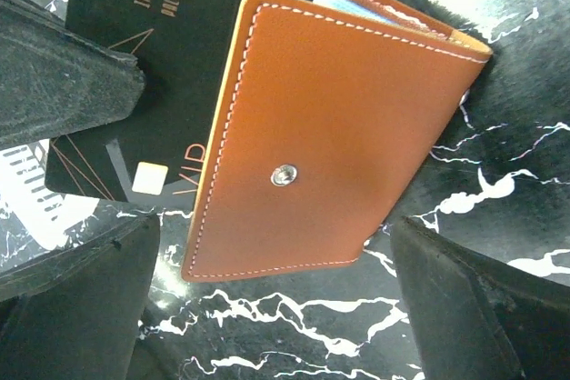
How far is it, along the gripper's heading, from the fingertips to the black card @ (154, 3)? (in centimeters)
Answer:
0.7 centimeters.
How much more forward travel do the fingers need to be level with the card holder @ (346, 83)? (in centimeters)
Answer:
0.9 centimeters.
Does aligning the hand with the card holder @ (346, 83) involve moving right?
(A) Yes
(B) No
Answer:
A
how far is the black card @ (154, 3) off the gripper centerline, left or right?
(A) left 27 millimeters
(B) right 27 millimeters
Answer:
A
